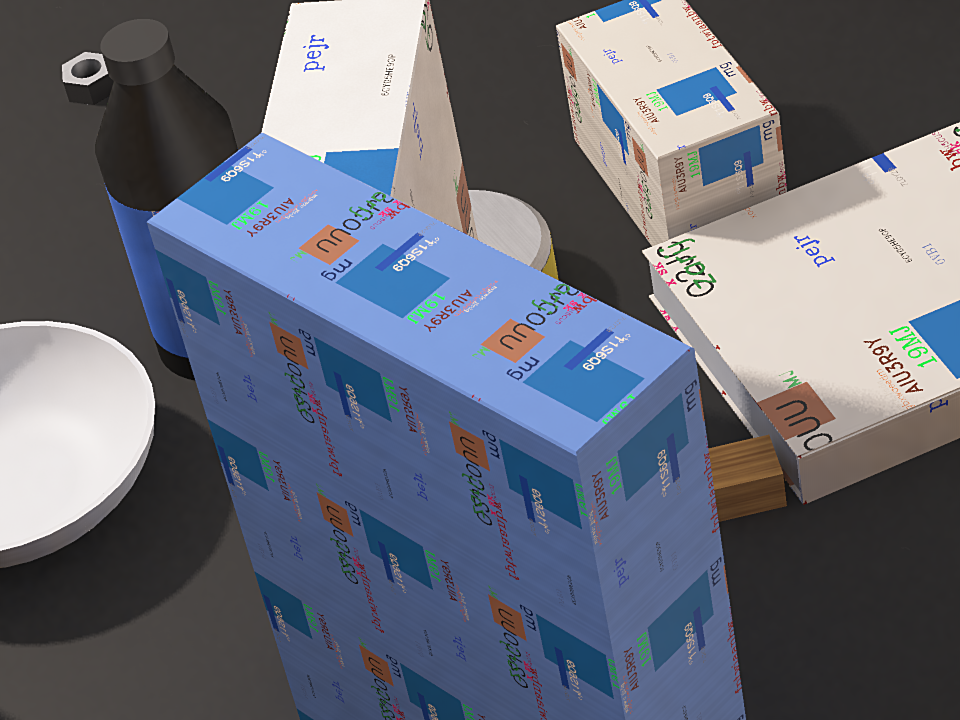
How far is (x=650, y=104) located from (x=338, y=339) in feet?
1.363

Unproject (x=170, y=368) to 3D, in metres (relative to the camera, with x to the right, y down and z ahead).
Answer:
(-0.145, 0.004, 1.343)

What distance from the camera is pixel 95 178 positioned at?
1458 millimetres

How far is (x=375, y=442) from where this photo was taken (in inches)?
37.94

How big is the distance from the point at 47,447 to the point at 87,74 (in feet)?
0.917

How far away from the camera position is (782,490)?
121.6 cm

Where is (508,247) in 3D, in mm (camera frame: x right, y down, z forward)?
(13, -52, 1318)

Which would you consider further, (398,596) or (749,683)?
(749,683)

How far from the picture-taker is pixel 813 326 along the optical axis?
1.258m

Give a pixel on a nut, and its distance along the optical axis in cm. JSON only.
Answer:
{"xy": [86, 79], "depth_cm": 149.7}

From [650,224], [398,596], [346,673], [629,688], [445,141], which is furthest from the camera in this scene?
[650,224]

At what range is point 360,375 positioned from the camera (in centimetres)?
94.1

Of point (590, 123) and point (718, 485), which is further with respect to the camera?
point (590, 123)

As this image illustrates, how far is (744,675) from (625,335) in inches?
11.61

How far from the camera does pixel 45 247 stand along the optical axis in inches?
56.08

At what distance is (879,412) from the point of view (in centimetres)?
121.4

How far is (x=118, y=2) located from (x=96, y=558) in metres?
0.416

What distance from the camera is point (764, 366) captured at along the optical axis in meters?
1.245
